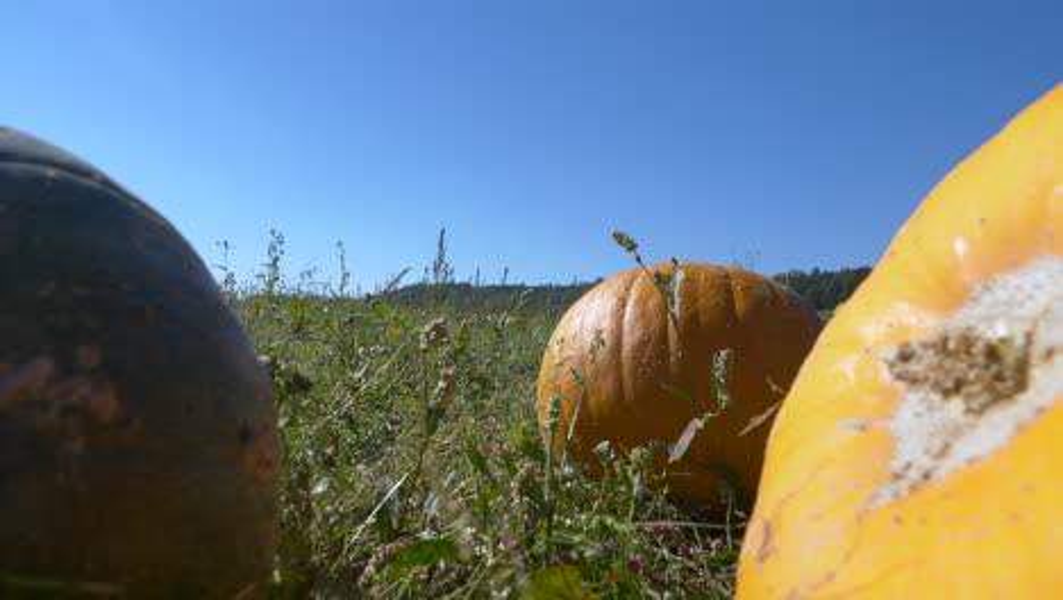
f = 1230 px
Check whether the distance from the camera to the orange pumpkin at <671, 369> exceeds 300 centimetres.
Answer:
no
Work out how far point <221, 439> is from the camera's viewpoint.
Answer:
The z-distance from the camera to point <221, 439> is 80.8 centimetres.
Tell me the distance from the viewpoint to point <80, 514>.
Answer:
The range from the camera to point <80, 514> is 75.1 centimetres.
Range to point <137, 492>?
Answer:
Point <137, 492> appears at a camera distance of 76.8 centimetres.
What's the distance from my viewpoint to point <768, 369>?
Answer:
Looking through the camera, point <768, 369> is about 131.9 centimetres away.
